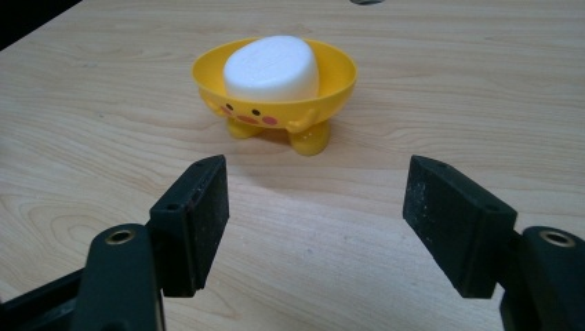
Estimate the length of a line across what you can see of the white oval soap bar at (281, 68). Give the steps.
Actual span ≈ 6.2 cm
Opposite edges: (224, 68), (316, 68)
Span in pixels = 316 - 224 = 92 px
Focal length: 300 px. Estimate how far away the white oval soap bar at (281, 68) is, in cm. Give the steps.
Depth = focal length * actual span / span in pixels = 300 * 6.2 / 92 = 20.2 cm
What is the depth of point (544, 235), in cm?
6.4
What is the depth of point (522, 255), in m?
0.06
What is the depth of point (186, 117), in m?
0.28
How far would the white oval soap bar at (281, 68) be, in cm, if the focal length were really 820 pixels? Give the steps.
Depth = focal length * actual span / span in pixels = 820 * 6.2 / 92 = 55.3 cm
